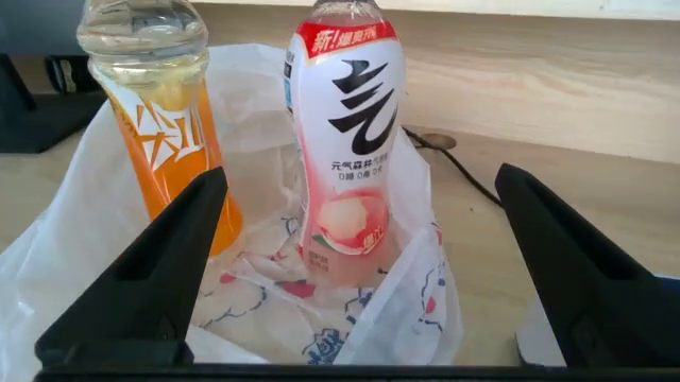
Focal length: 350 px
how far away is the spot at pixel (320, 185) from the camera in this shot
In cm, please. That's 21.5 centimeters.
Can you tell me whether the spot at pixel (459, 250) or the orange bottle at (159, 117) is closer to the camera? Looks like the orange bottle at (159, 117).
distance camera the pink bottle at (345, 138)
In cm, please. 19.0 centimeters from the camera.
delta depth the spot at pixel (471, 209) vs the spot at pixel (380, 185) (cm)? The spot at pixel (471, 209) is 13.0 centimeters farther back.
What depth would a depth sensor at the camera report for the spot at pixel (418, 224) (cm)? Close to 24.8 centimeters.
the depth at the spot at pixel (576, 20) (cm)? Its depth is about 37.5 centimeters.
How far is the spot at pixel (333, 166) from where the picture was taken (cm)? About 20.3 centimeters.
